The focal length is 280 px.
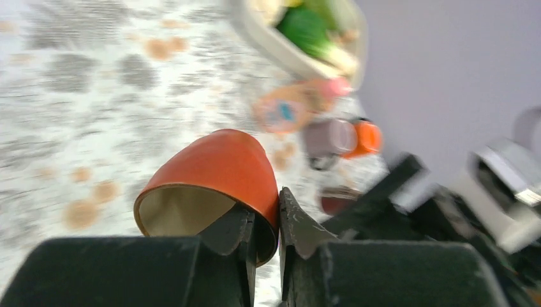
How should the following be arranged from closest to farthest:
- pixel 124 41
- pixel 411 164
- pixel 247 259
pixel 247 259 < pixel 411 164 < pixel 124 41

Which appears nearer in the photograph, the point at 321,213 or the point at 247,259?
the point at 247,259

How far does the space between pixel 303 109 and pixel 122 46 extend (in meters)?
0.312

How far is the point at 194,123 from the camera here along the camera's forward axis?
49.0 cm

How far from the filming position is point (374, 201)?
251 mm

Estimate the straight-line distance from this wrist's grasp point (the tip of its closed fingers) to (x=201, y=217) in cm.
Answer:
4.0

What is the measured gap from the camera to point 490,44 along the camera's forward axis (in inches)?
24.16

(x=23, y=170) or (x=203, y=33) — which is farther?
(x=203, y=33)

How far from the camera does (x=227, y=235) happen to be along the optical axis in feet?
0.264

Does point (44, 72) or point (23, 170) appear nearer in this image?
point (23, 170)

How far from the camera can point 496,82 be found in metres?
0.640

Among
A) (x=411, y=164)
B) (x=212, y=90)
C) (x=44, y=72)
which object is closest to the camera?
(x=411, y=164)

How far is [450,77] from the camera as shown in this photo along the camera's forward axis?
692mm

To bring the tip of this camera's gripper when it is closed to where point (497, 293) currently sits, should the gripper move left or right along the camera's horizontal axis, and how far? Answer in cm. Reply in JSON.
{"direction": "right", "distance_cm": 2.8}

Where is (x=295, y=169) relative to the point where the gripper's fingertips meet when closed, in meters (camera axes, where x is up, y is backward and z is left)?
(-0.012, -0.476, -0.055)

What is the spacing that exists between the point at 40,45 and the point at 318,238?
0.471 meters

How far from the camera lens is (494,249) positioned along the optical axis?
20.0 centimetres

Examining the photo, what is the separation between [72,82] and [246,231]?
1.393ft

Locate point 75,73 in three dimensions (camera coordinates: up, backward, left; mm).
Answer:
(118, -389, 281)

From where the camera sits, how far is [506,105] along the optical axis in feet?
2.126

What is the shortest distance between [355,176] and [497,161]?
0.589m

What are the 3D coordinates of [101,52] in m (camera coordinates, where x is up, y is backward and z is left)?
(0.158, -0.414, 0.259)

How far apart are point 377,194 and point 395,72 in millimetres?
638

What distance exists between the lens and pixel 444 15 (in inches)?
25.30

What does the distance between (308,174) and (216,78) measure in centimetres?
29.7

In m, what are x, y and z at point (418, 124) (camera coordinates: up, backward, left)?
(0.094, -0.801, -0.430)

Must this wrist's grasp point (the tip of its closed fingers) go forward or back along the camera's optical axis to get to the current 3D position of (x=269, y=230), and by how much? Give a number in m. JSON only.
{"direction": "back", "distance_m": 0.027}
